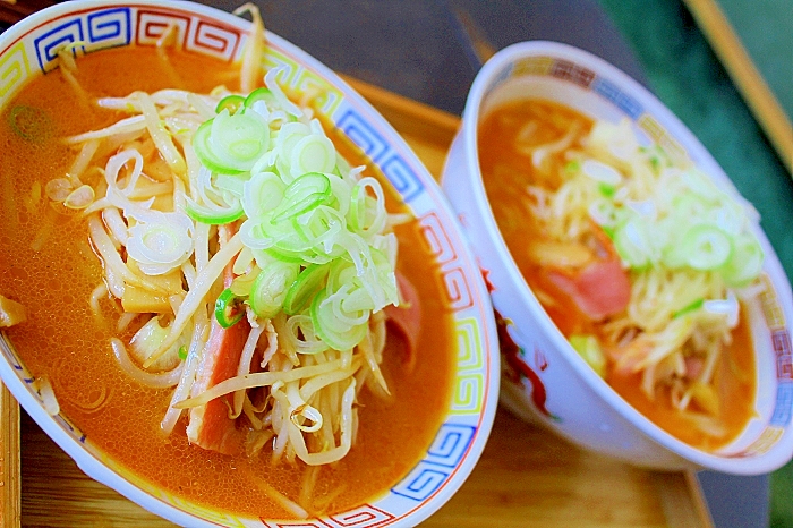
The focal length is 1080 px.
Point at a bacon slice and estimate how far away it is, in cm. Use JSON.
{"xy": [212, 374], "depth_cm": 33.0}
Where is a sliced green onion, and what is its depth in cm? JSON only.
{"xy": [334, 324], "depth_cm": 34.4}
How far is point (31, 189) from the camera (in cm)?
34.6
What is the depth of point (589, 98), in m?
0.497
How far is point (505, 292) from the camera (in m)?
0.395
